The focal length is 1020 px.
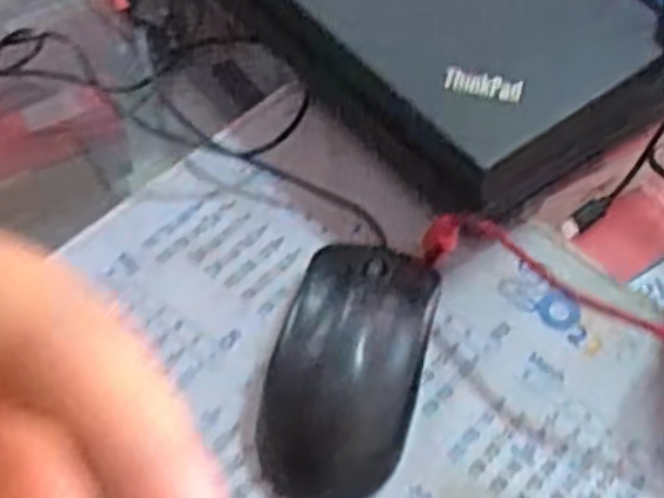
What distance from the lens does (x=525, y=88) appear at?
1.386 ft

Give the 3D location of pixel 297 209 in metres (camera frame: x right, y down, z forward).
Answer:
(-0.015, -0.017, 0.460)

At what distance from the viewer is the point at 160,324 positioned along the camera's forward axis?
0.424 m

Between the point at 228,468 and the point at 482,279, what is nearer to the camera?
the point at 228,468

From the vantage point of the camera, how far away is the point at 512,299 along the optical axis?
434 millimetres

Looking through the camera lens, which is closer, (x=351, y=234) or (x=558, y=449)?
(x=558, y=449)

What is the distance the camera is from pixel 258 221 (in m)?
0.456

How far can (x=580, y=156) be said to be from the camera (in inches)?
17.84

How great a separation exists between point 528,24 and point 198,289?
184 mm

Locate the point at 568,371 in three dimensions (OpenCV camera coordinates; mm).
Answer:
(97, 50, 415)

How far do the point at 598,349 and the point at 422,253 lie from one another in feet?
0.274

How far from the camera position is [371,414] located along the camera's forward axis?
15.28 inches

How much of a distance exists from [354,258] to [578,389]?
0.106m

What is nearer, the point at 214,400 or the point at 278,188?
the point at 214,400

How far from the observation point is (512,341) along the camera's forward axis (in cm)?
42.3

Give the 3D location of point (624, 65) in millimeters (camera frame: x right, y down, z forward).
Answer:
(124, -77, 426)

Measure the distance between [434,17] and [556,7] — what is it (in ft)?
0.182

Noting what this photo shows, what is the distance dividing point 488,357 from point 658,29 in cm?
16.0

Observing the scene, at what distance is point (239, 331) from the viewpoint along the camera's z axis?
0.426 meters

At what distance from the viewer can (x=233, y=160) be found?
1.533 ft

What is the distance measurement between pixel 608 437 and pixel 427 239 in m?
0.108
